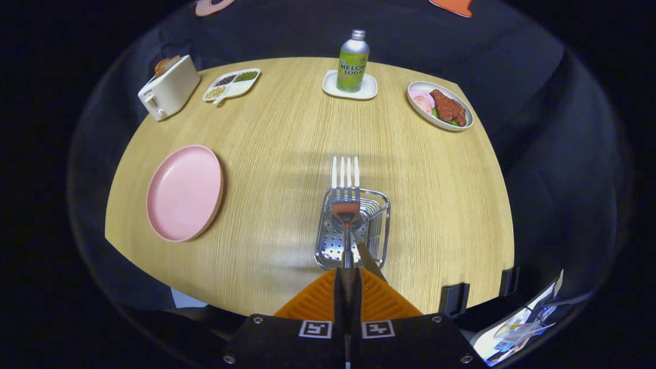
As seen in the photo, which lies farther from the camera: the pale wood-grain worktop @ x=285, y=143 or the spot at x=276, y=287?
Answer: pale wood-grain worktop @ x=285, y=143
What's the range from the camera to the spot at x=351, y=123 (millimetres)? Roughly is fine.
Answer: 374
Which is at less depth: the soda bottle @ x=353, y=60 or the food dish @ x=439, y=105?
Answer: soda bottle
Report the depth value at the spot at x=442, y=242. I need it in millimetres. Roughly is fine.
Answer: 264
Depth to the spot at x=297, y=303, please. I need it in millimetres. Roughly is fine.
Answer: 87
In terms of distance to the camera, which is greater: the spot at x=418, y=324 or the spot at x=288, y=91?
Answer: spot at x=288, y=91
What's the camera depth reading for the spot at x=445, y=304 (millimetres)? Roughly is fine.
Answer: 206
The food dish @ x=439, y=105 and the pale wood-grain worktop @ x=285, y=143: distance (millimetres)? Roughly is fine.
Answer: 371
